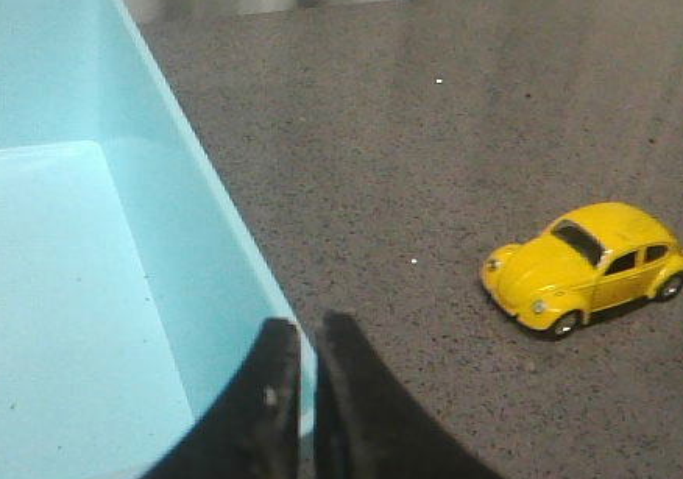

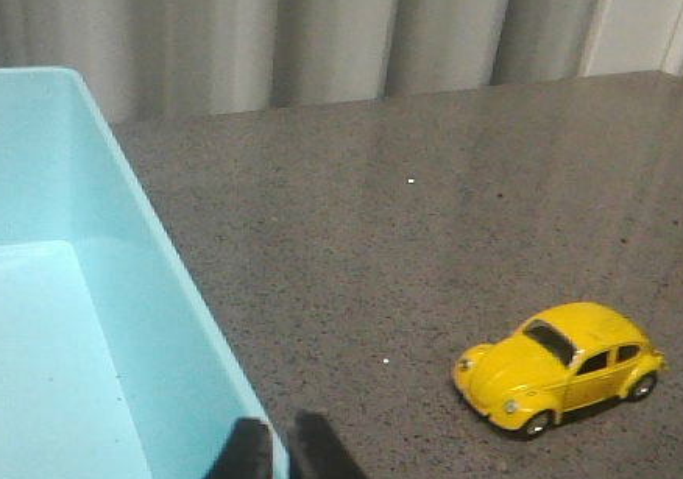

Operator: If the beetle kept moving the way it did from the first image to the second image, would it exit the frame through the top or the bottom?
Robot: The bottom
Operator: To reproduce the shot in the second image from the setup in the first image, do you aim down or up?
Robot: Up
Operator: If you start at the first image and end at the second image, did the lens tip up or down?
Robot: Up
